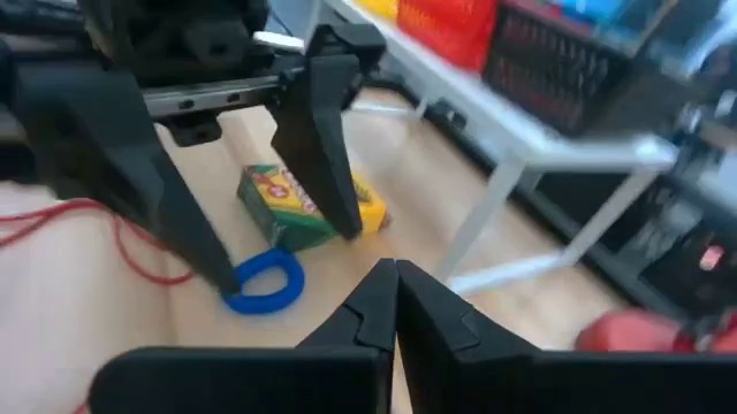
| far object the point at (141, 20) vs the point at (516, 252) | point at (516, 252) |
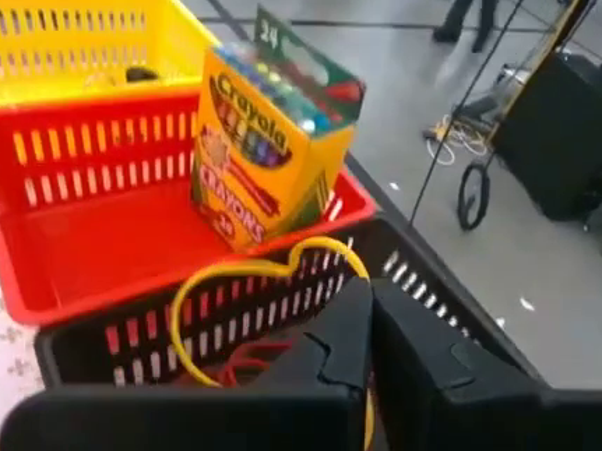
| far object the black basket at (171, 333) vs the red basket at (73, 245) | red basket |
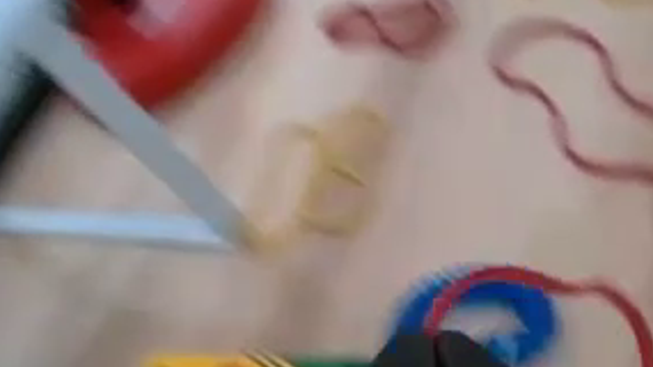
| far object the point at (35, 26) vs the point at (85, 319) | point at (85, 319) |
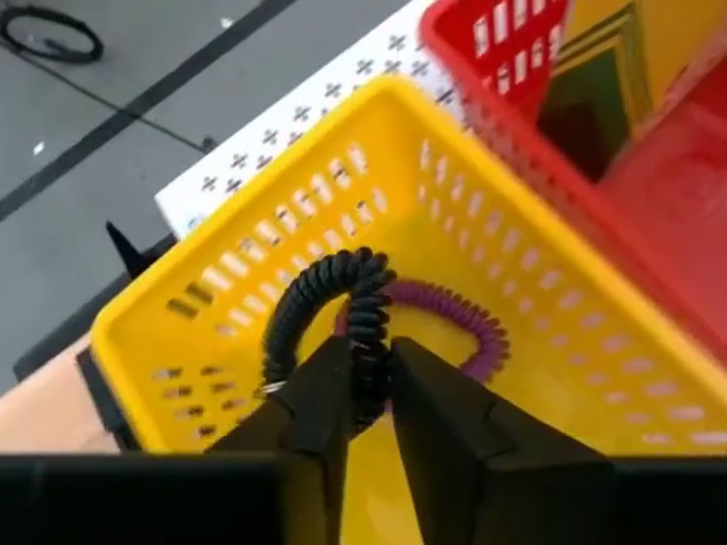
| far object the point at (93, 391) vs the yellow bin at (180, 326) | point at (93, 391) |
